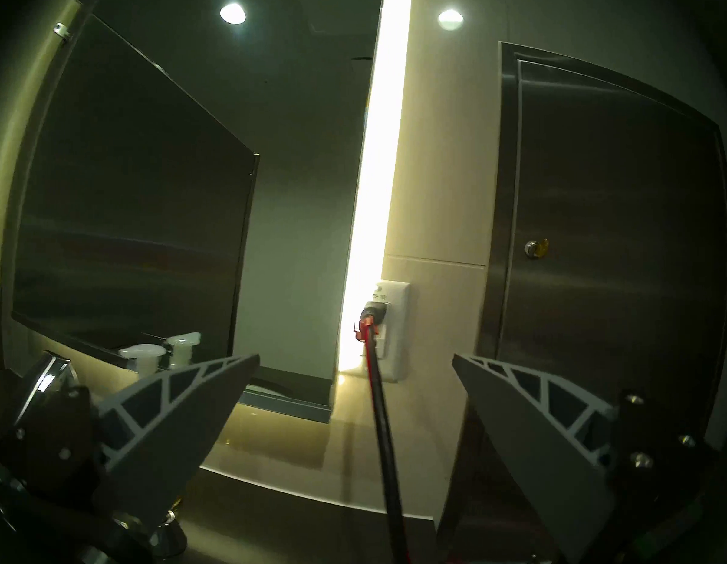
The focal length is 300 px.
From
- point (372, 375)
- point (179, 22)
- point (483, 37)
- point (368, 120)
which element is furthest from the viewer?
point (179, 22)

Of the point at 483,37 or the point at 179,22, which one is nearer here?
the point at 483,37

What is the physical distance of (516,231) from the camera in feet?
1.105

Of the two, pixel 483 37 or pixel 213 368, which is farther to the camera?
pixel 483 37

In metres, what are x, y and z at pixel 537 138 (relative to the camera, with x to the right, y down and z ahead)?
(0.214, -0.175, 0.333)

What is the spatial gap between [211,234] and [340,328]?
218 mm

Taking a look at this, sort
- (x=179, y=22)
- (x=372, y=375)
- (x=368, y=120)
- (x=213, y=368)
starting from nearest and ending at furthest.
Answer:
(x=213, y=368), (x=372, y=375), (x=368, y=120), (x=179, y=22)

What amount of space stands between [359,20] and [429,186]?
0.219m

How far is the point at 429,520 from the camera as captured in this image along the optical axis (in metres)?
0.348

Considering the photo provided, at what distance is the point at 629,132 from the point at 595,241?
0.167m

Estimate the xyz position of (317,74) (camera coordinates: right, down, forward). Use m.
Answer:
(-0.055, -0.251, 0.328)

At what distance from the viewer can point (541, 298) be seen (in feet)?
1.096

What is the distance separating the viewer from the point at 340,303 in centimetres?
31.0

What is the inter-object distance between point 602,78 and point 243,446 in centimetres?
71.0

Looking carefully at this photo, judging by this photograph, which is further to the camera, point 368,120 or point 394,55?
point 394,55

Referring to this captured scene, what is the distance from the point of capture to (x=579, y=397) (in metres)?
0.068

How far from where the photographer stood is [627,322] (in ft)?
1.056

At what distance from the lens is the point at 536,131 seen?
13.12 inches

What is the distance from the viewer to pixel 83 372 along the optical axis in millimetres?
414

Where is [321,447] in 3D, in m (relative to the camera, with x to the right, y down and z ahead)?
(-0.053, 0.214, 0.366)

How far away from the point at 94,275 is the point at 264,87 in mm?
380

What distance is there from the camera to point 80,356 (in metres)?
0.413

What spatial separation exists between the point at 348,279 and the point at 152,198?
32.1 centimetres
